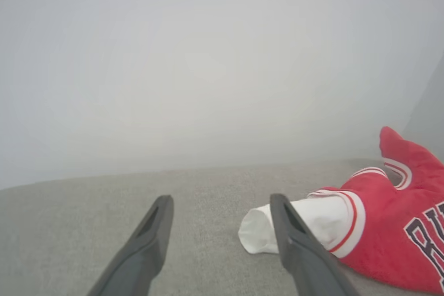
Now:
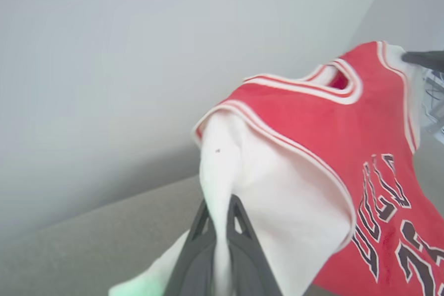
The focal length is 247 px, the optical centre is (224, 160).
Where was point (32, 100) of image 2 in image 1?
[175, 92]
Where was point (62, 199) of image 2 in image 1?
[178, 166]
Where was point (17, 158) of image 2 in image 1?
[160, 129]
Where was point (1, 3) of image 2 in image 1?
[171, 39]
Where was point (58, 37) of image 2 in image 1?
[193, 56]
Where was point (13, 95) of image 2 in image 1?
[167, 88]
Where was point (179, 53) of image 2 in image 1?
[257, 65]
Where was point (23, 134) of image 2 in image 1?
[166, 113]
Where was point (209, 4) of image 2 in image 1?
[275, 33]
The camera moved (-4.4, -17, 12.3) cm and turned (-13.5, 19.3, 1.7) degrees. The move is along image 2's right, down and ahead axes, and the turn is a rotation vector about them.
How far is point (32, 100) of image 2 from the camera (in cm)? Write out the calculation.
Same point in image 1: (175, 92)
Lens distortion: small
With the camera's turn undone = (175, 92) rotated by (13.5, -19.3, -1.7) degrees = (63, 10)
Shift in y = 10 - 100 = -90 px
Pixels from centre = 10 - 160 = -150 px
Depth = (focal length * move down - pixels from centre * move ahead) / shift = (247 * (-17) - (-150) * 12.3) / (-90) = (-4199 - (-1845)) / (-90) = -2354 / (-90) = 26.2 cm
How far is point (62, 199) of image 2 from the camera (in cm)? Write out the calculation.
Same point in image 1: (178, 166)
Lens distortion: small
With the camera's turn undone = (178, 166) rotated by (13.5, -19.3, -1.7) degrees = (79, 106)
Shift in y = 106 - 199 = -93 px
Pixels from centre = 106 - 160 = -54 px
Depth = (focal length * move down - pixels from centre * move ahead) / shift = (247 * (-17) - (-54) * 12.3) / (-93) = (-4199 - (-664.2)) / (-93) = -3534.8 / (-93) = 38.0 cm
